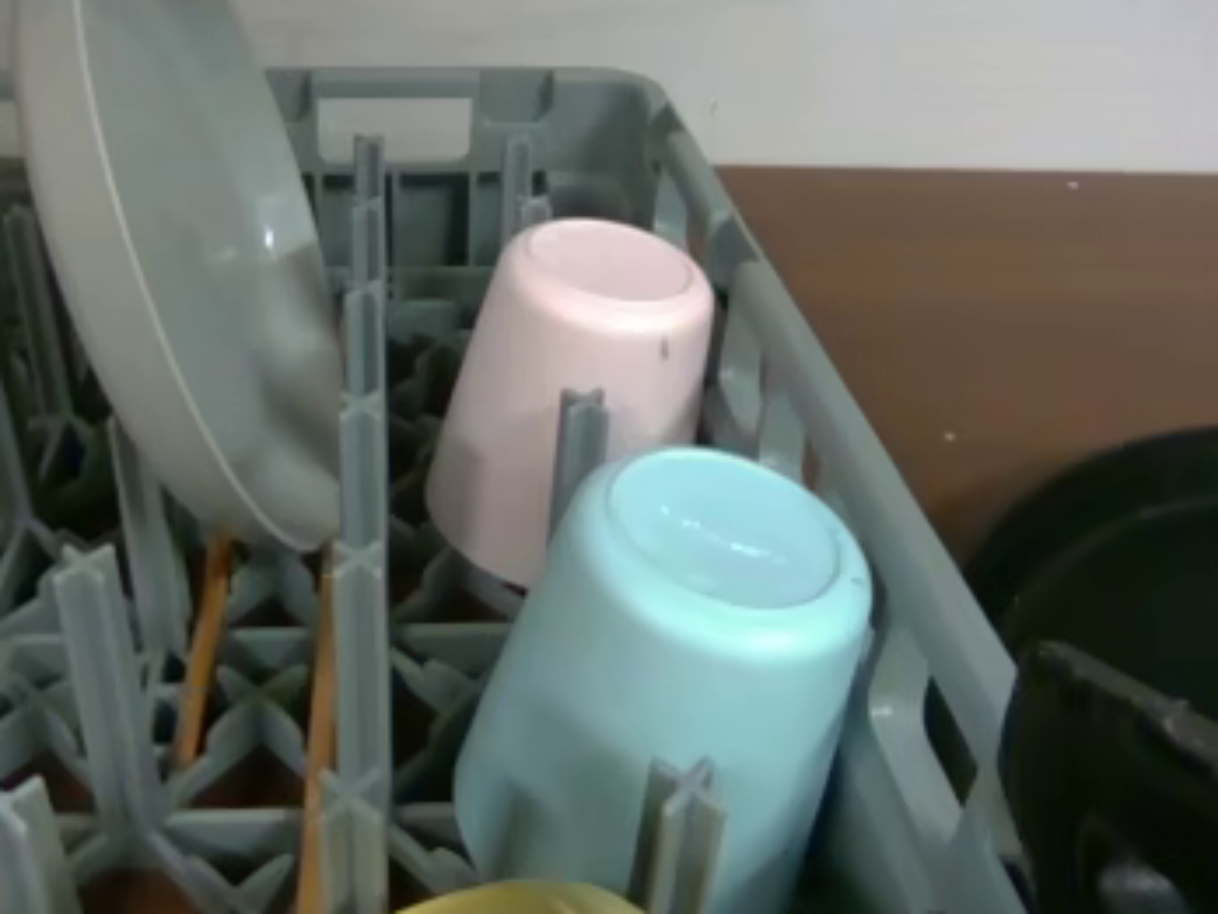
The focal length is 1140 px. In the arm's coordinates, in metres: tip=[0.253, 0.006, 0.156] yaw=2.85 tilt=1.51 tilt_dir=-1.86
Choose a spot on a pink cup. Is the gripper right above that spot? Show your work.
Pink cup: at (596, 320)
Spot straight below the gripper: below the image
Error right in the image ≈ 0.036 m
Error up in the image ≈ 0.177 m
Image right, in the arm's axes = (cos(yaw), sin(yaw)) = (cos(2.85), sin(2.85)) = (-0.958, 0.287)
Image up, in the arm's axes = (-sin(yaw), cos(yaw)) = (-0.287, -0.958)
Move = error right · image right + error up · image up = 0.036 · (-0.958, 0.287) + 0.177 · (-0.287, -0.958) = (-0.085, -0.159) m
Target = tip + move = (0.253, 0.006) + (-0.085, -0.159) = (0.168, -0.153) m
Distance to move = √((-0.085)² + (-0.159)²) = 0.180 m
Lined up (within 0.02 m)? 0.180 ≥ 0.02, so no
